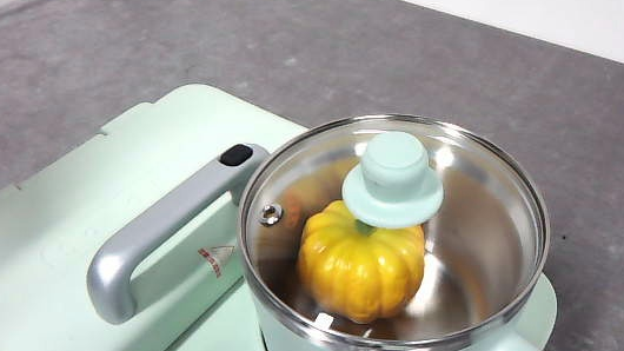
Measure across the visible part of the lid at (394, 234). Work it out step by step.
True size ≈ 15.1 cm
Edge pixels: (240, 232), (548, 236)
Size in the image = √((548 − 240)² + (236 − 232)²) = 308 px
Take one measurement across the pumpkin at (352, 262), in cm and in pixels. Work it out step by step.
True size ≈ 7.5 cm
Edge pixels: (300, 245), (419, 284)
Size in the image = √((419 − 300)² + (284 − 245)²) = 125 px
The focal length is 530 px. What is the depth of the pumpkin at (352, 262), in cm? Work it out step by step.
Depth = focal length × true size ÷ size in the image = 530 × 7.5 ÷ 125 = 31.8 cm
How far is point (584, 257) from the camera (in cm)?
43.2
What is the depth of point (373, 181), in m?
0.240
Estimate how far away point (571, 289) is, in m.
0.412
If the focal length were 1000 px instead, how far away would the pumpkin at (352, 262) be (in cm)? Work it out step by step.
Depth = focal length × true size ÷ size in the image = 1000 × 7.5 ÷ 125 = 60.0 cm
